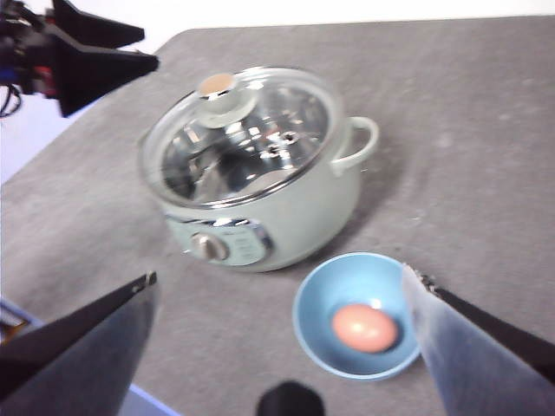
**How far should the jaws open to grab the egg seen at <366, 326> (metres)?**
0.040 m.

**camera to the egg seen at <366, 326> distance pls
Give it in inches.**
13.9 in.

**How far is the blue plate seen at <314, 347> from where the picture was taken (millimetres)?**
351 mm.

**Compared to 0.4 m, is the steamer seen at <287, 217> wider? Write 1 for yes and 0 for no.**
0

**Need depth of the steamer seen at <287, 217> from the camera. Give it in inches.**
15.2 in.

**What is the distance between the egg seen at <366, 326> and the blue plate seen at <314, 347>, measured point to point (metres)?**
0.050 m.

